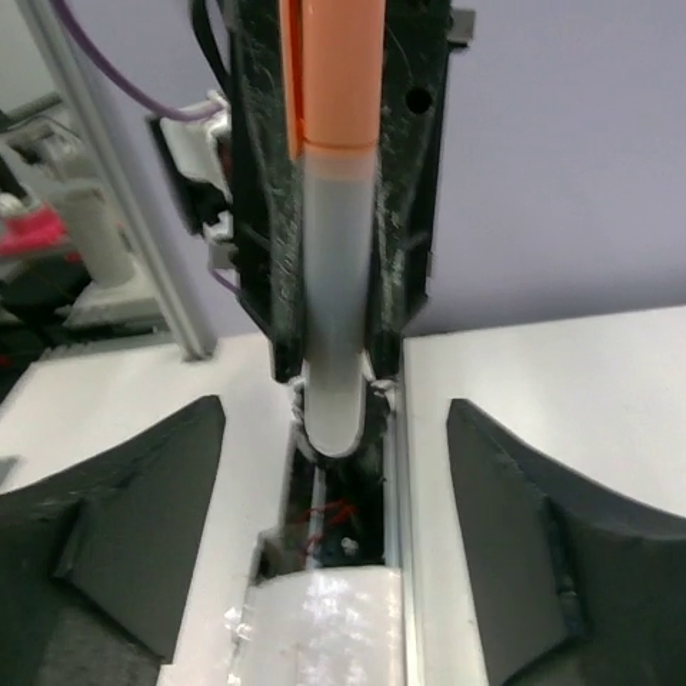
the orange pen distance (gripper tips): 0.089 m.
